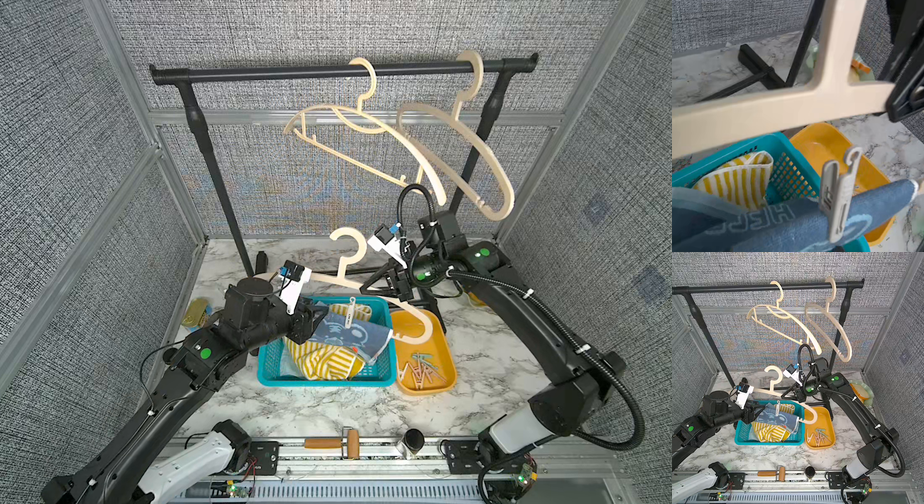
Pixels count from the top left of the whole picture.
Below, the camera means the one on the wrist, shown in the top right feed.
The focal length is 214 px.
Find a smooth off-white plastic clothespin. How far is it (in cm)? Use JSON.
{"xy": [837, 201], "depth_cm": 13.5}
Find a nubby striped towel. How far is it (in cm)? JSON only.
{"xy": [732, 178], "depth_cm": 33.5}
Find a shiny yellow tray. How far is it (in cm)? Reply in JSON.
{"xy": [818, 145], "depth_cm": 52.6}
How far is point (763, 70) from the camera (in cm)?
57.9
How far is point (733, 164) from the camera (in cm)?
33.5
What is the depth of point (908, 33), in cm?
12.6
